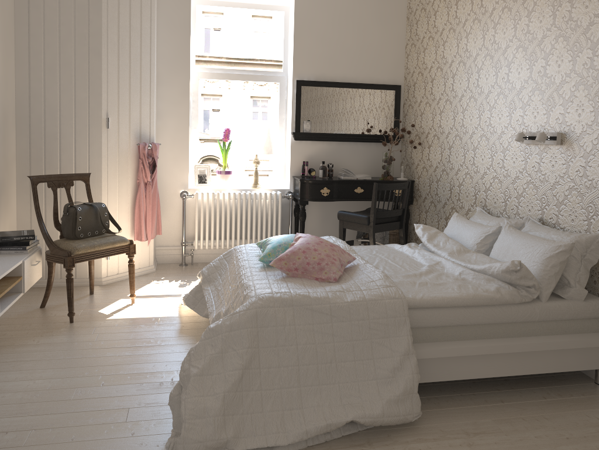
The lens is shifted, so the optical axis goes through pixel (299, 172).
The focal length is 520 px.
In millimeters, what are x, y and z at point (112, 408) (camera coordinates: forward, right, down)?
(2254, -816, 1025)

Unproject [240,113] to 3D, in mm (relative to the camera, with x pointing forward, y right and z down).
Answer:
(5067, -577, -584)

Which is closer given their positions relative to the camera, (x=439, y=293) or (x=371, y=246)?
(x=439, y=293)

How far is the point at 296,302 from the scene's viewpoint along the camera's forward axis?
2.25 m

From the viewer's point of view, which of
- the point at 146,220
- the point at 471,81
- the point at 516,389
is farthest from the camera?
the point at 146,220

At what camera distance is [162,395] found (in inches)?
93.6

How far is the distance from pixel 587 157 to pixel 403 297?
131cm

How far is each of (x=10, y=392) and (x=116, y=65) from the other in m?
2.49

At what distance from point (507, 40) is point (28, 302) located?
3734 millimetres

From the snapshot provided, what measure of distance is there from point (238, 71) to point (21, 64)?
1.91 m

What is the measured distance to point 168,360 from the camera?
275 centimetres

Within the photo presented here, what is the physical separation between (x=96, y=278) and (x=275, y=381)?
2.45 metres

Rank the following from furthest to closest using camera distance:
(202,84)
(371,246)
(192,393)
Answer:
1. (202,84)
2. (371,246)
3. (192,393)

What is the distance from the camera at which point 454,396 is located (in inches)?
96.1

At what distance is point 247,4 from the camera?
5017mm

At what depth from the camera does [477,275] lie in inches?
104

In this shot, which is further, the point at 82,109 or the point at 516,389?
the point at 82,109

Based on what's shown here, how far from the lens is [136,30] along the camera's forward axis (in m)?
4.18

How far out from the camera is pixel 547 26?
3.06 metres

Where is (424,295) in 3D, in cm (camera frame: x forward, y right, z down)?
(241, 58, 57)

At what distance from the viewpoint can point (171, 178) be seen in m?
4.73

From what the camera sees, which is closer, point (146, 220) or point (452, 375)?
point (452, 375)

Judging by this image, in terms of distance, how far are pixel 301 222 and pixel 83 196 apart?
184 centimetres
